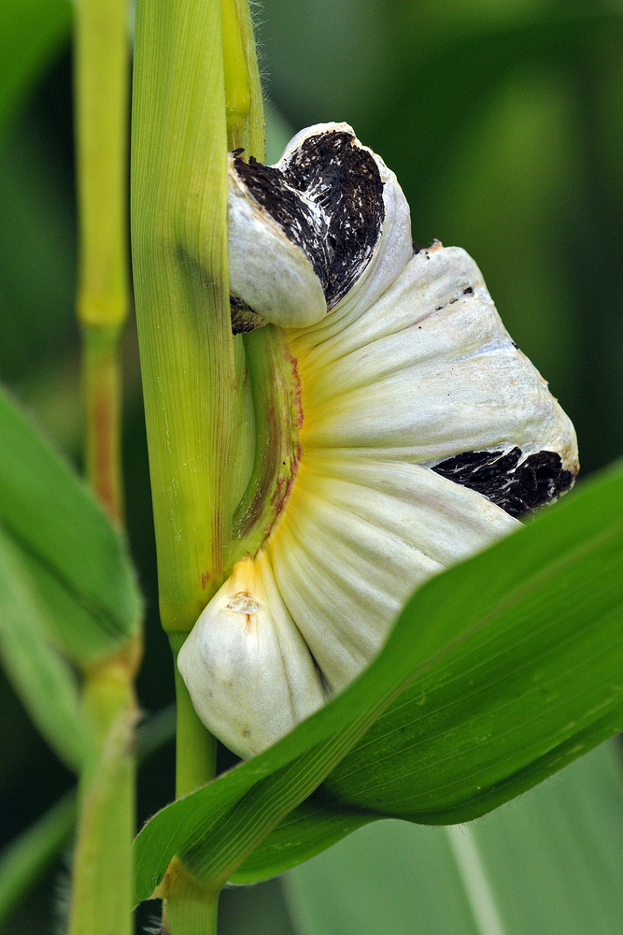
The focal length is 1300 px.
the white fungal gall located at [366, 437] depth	28.6 centimeters
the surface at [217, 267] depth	26.2 centimeters
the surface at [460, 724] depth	28.1 centimeters
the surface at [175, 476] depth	27.0 centimeters
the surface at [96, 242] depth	21.0 centimeters
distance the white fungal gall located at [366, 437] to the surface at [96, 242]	9.4 centimeters
